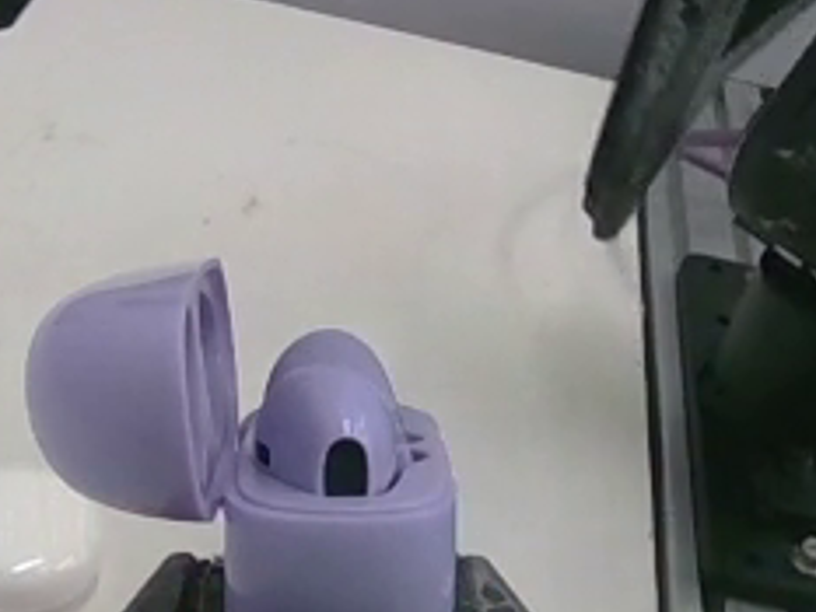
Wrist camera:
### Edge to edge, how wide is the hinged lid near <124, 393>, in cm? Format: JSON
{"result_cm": 1.9}

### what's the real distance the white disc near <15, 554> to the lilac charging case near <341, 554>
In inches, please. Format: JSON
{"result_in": 11.3}

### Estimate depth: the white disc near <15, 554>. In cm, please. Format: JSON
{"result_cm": 38.4}

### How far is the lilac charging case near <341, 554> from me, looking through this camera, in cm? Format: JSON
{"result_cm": 11.1}

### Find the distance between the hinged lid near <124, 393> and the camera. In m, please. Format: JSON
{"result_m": 0.115}

